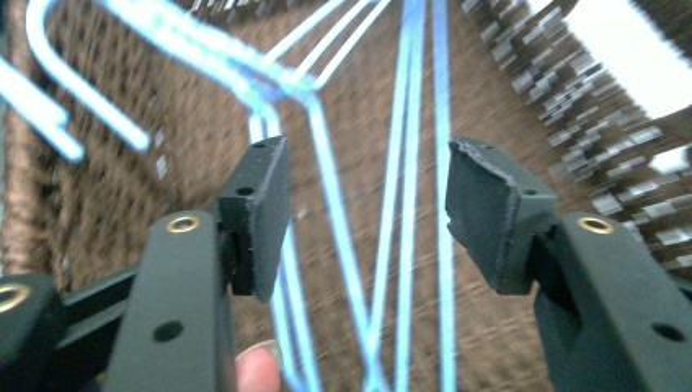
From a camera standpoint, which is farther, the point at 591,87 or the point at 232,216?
the point at 591,87

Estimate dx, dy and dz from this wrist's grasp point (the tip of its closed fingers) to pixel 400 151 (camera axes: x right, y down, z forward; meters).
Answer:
(0.031, -0.025, 0.126)

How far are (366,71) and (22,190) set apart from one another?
0.212 metres

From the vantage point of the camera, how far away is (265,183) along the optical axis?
86 millimetres

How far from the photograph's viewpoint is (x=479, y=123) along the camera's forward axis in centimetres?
24.2

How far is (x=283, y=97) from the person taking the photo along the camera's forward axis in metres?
0.249

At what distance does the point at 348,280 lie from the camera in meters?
0.200

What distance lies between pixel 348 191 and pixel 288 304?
2.98 inches

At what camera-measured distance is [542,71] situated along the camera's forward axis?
225 mm

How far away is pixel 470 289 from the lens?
199 mm

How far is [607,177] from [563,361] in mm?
181

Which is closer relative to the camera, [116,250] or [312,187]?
[116,250]

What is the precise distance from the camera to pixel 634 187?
189 millimetres

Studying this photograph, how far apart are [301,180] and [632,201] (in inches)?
7.43

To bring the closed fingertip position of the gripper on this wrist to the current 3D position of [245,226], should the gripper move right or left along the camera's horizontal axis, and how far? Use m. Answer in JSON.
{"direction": "left", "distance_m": 0.027}

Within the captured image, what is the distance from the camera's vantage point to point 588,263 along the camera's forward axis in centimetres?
6.3

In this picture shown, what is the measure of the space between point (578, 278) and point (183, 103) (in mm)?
251

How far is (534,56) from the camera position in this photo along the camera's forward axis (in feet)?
0.744

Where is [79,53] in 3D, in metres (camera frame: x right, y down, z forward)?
(-0.119, -0.064, 0.156)

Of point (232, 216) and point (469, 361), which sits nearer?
point (232, 216)

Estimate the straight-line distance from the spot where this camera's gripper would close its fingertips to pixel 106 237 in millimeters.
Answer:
101

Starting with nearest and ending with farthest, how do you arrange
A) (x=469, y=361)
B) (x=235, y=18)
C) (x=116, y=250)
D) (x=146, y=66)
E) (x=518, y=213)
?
(x=518, y=213) < (x=116, y=250) < (x=469, y=361) < (x=146, y=66) < (x=235, y=18)

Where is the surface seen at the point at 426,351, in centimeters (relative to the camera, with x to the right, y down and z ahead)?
(4.3, 8.2, 18.6)

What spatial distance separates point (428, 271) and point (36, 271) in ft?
0.561

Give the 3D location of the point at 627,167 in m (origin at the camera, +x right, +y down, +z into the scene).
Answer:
(0.152, -0.016, 0.189)

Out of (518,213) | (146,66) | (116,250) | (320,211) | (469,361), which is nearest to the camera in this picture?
(518,213)

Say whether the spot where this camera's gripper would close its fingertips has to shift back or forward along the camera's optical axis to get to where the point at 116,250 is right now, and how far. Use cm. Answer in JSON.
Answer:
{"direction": "forward", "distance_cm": 3.0}
